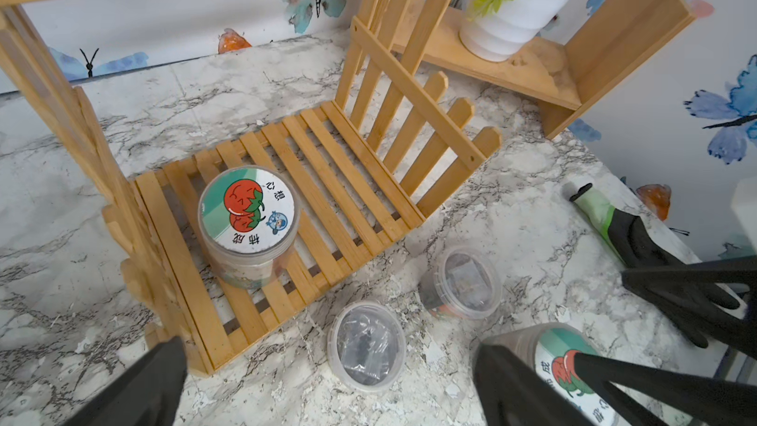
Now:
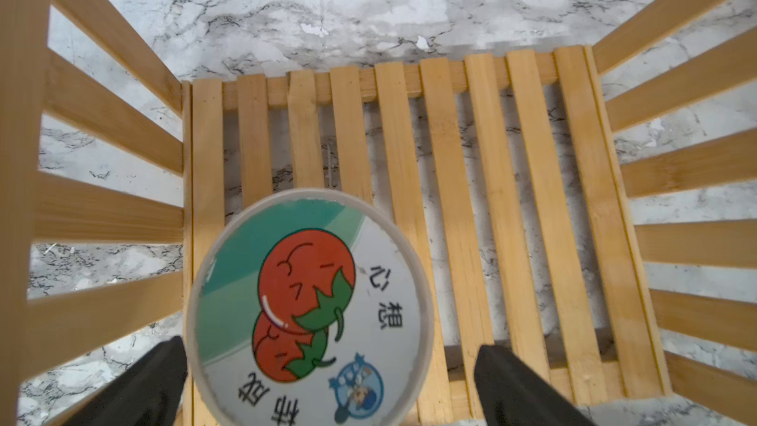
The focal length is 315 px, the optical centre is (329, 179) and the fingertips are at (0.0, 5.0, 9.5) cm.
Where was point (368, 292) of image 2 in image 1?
[268, 192]
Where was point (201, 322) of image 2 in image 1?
[206, 226]
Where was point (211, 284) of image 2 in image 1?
[205, 212]
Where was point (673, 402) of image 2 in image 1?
[435, 228]
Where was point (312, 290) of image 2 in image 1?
[247, 199]
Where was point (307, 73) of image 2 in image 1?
[204, 152]
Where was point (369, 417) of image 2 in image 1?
[285, 228]
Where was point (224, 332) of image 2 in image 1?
[218, 225]
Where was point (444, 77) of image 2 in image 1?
[276, 132]
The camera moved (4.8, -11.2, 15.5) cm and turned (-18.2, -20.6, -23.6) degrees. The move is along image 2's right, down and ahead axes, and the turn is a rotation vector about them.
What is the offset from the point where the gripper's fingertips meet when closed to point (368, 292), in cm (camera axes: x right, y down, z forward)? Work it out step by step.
In image 1: (268, 192)
Lens distortion: small
Without the rotation = (268, 192) rotated by (18.2, 20.6, 23.6) degrees = (401, 89)
Parallax in y = 89 − 292 = -203 px
Pixels from centre = 89 − 179 = -90 px
Depth = (focal length × move down − pixels from centre × move ahead) / parallax = (315 × (-11.2) − (-90) × 15.5) / (-203) = (-3528 − (-1395)) / (-203) = -2133 / (-203) = 10.5 cm
Right of the camera ≈ 1.3 cm
Down from the camera ≈ 3.5 cm
From the fingertips = (right, down, depth) − fingertips = (1.3, 3.5, 10.5) − (0.0, 5.0, 9.5) = (1.3, -1.5, 1.0) cm
Would closing now pinch that exact spot? no
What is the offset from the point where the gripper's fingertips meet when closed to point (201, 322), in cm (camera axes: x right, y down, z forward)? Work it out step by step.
In image 1: (206, 226)
Lens distortion: small
Without the rotation = (206, 226) rotated by (18.2, 20.6, 23.6) degrees = (334, 99)
Parallax in y = 99 − 322 = -223 px
Pixels from centre = 99 − 179 = -80 px
Depth = (focal length × move down − pixels from centre × move ahead) / parallax = (315 × (-11.2) − (-80) × 15.5) / (-223) = (-3528 − (-1240)) / (-223) = -2288 / (-223) = 10.3 cm
Right of the camera ≈ -4.2 cm
Down from the camera ≈ 4.4 cm
From the fingertips = (right, down, depth) − fingertips = (-4.2, 4.4, 10.3) − (0.0, 5.0, 9.5) = (-4.2, -0.6, 0.8) cm
Would closing now pinch that exact spot? maybe
